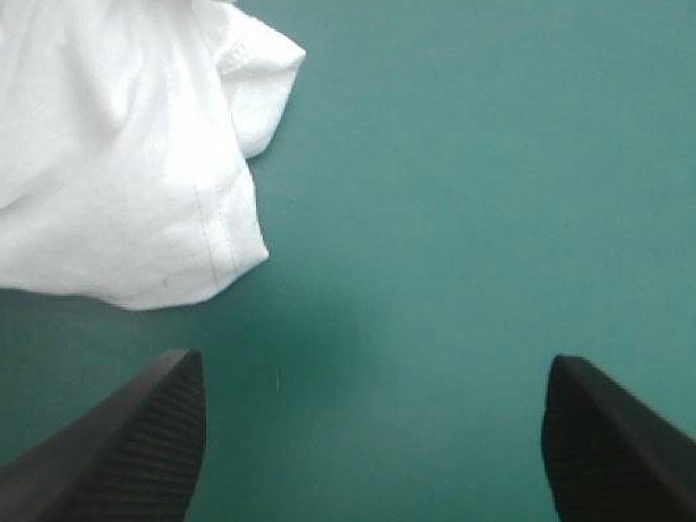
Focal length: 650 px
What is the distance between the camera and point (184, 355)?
Depth: 116 mm.
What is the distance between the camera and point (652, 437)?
Depth: 90 mm.
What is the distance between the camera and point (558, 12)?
Depth: 269 mm.
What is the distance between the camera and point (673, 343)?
Depth: 273 mm.
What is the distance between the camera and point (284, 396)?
Depth: 246 mm.
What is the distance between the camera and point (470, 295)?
Depth: 259 mm.
